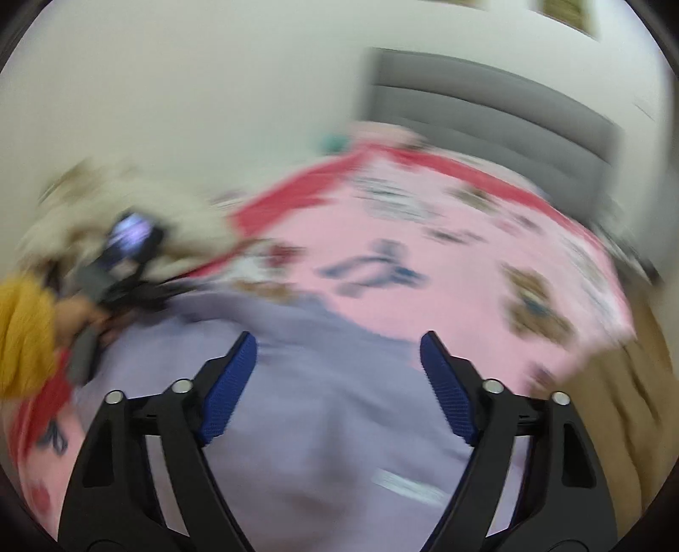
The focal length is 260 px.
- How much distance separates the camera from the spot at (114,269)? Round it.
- 21 centimetres
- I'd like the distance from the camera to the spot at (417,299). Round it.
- 43 centimetres
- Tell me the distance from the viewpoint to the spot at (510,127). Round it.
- 101 centimetres
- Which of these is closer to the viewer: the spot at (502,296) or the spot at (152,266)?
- the spot at (152,266)
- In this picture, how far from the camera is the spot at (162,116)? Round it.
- 51 centimetres
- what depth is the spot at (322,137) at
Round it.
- 120 centimetres
